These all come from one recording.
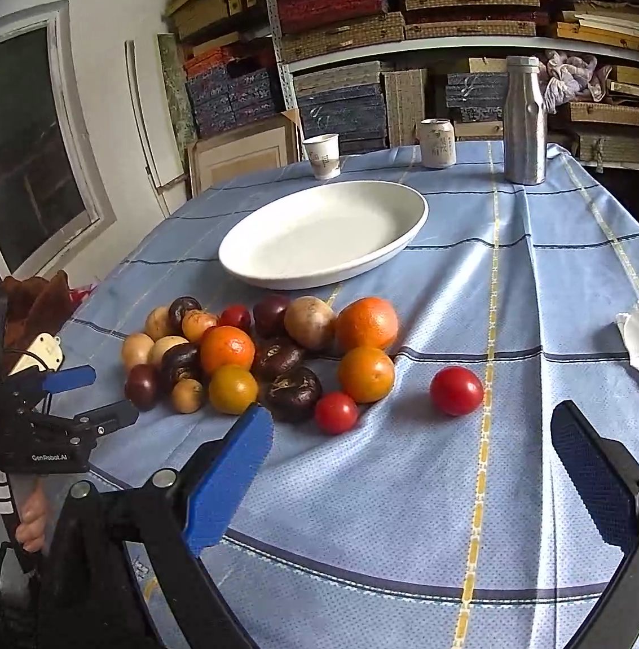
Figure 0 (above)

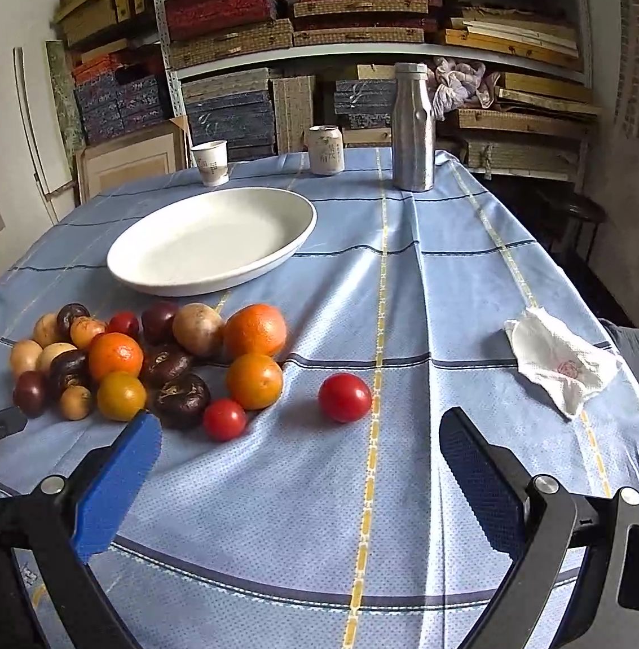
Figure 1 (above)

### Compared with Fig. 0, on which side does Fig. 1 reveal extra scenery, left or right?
right

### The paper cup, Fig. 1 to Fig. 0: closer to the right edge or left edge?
right edge

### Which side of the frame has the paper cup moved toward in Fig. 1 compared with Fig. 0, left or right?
left

